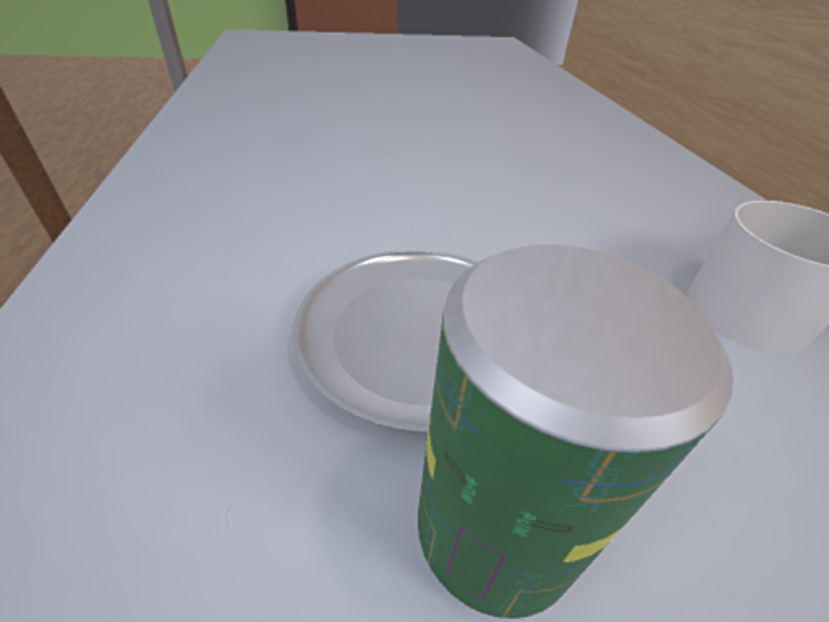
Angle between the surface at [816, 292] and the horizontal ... 90 deg
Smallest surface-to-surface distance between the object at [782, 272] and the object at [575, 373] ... 17.1 cm
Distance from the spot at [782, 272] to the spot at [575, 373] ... 23.2 cm
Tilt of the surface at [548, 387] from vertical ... 89 deg
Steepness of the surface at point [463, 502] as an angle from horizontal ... 90 deg
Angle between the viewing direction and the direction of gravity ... 48 deg
